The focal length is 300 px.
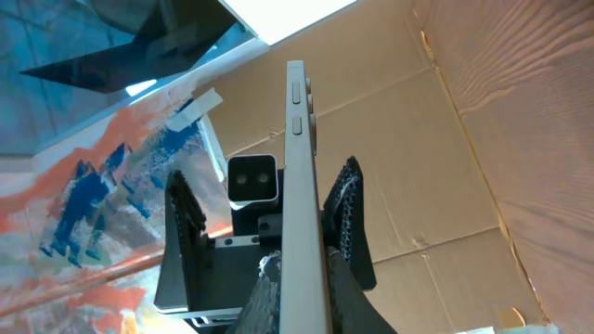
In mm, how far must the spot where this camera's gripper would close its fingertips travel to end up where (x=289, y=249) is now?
21

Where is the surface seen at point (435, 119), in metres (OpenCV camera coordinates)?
(0.318, -0.103, 0.673)

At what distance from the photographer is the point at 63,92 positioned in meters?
0.764

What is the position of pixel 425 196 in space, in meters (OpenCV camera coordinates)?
(0.300, 0.071, 0.686)

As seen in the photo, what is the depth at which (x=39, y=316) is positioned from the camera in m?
1.040

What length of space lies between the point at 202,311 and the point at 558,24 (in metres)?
0.374

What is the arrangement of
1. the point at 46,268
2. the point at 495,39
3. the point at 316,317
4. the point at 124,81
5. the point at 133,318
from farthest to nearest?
the point at 46,268 > the point at 133,318 > the point at 124,81 > the point at 495,39 > the point at 316,317

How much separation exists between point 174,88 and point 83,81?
0.708 ft

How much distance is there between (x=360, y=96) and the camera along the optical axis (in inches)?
28.14

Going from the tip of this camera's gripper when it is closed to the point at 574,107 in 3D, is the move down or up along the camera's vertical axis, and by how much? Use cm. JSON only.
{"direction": "up", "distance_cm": 9.2}

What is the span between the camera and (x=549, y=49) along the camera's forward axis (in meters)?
0.294

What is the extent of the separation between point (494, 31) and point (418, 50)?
31.1 cm

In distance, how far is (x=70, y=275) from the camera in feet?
3.258

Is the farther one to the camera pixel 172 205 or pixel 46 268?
pixel 46 268

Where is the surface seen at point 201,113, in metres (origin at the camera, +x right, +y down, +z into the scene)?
(-0.255, -0.143, 0.833)

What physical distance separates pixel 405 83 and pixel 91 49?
0.698 meters

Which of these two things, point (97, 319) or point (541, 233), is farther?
point (97, 319)

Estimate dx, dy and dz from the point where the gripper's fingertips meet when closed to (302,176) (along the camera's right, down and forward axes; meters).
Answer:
(0.003, -0.031, 0.003)

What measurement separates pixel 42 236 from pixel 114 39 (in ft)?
2.594

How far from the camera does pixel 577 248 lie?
0.388m

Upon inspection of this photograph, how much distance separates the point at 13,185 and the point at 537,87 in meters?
1.449

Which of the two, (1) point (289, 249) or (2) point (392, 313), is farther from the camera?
(2) point (392, 313)

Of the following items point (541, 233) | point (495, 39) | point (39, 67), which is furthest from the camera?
point (39, 67)

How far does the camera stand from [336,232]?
18.2 centimetres

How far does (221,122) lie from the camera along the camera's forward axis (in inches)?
32.18

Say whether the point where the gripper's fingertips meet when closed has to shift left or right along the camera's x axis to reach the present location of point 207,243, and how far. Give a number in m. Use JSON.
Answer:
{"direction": "left", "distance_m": 0.061}

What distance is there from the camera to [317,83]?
74.1 centimetres
